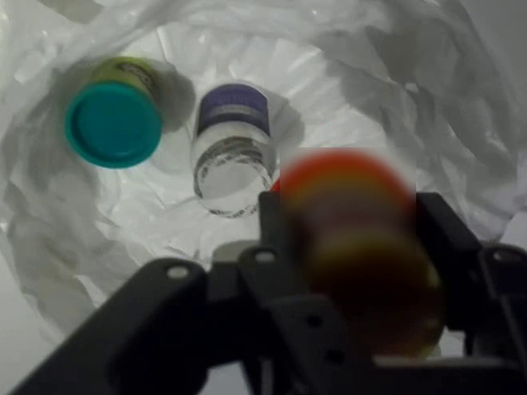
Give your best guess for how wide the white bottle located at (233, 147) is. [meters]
~0.042 m
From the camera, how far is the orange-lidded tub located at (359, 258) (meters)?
~0.133 m
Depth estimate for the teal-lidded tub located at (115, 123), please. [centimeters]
~30.7 cm
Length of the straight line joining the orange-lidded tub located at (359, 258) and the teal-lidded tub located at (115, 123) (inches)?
~7.9 in
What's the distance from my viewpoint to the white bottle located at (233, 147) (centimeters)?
~28.8 cm
